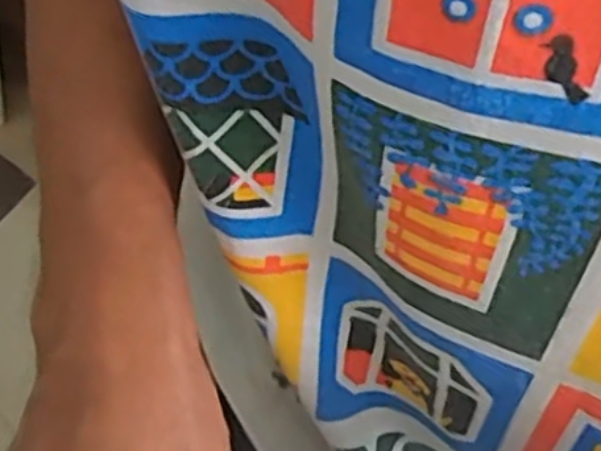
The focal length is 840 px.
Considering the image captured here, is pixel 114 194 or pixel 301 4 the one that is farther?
pixel 114 194

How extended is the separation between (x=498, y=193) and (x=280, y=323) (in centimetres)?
11.1

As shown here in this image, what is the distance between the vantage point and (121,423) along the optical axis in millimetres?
261

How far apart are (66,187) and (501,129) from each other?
0.15 m

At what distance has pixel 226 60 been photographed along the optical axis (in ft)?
0.84

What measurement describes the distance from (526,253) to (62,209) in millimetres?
153

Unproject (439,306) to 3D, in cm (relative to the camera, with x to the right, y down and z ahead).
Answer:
(4.3, 2.5, 27.2)

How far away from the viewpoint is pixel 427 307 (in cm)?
27.6

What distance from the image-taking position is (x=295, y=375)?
0.32 metres

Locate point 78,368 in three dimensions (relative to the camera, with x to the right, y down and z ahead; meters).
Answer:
(-0.072, 0.046, 0.267)

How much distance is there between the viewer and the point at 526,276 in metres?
0.25

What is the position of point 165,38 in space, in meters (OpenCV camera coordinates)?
(-0.041, -0.056, 0.249)

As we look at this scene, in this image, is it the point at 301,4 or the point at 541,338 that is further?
the point at 541,338

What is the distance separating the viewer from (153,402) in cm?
26.4

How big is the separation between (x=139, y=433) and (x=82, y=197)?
0.266 feet

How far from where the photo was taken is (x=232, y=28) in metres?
0.25

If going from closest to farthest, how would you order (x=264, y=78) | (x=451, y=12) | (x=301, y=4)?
(x=451, y=12)
(x=301, y=4)
(x=264, y=78)

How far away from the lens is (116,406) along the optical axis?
0.26 meters

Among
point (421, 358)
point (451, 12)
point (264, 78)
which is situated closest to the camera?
point (451, 12)

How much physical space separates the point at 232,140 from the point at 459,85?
3.53 inches

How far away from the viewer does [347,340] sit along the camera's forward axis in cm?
32.7

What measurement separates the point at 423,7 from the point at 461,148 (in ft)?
0.14

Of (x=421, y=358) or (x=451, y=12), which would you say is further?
(x=421, y=358)
